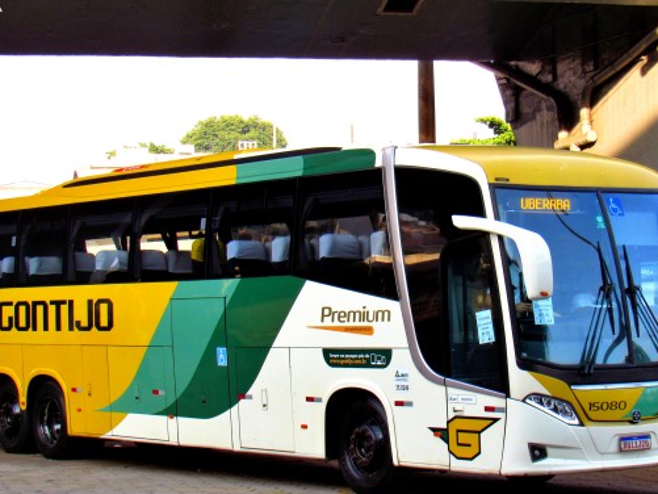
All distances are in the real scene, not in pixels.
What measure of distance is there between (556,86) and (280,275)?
13.9 m

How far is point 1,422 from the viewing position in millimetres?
19487

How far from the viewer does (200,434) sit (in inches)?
615

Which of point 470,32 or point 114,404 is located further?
point 470,32

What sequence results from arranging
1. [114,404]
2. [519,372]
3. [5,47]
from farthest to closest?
1. [5,47]
2. [114,404]
3. [519,372]

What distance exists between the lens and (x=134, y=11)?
23.1 meters

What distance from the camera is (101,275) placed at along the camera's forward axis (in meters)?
17.4

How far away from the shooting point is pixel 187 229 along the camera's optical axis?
16.0m

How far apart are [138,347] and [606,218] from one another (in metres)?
6.41

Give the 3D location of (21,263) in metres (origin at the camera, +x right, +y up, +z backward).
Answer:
(-4.22, -0.23, -18.97)

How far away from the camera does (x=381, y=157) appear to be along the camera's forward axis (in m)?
13.4

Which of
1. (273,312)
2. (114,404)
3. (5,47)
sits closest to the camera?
(273,312)

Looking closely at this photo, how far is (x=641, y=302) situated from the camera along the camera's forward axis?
12479 millimetres

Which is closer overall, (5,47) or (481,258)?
(481,258)

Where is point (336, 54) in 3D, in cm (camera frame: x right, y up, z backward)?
(16, 378, -2718)

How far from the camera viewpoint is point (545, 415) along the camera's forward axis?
38.8 ft

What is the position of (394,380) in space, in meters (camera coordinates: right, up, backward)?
(0.62, -1.26, -13.06)

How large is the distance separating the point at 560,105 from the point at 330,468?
478 inches

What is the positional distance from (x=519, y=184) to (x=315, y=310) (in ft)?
8.76

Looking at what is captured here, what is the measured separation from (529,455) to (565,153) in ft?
10.3

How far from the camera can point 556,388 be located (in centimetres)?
1185

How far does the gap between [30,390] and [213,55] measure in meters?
9.84
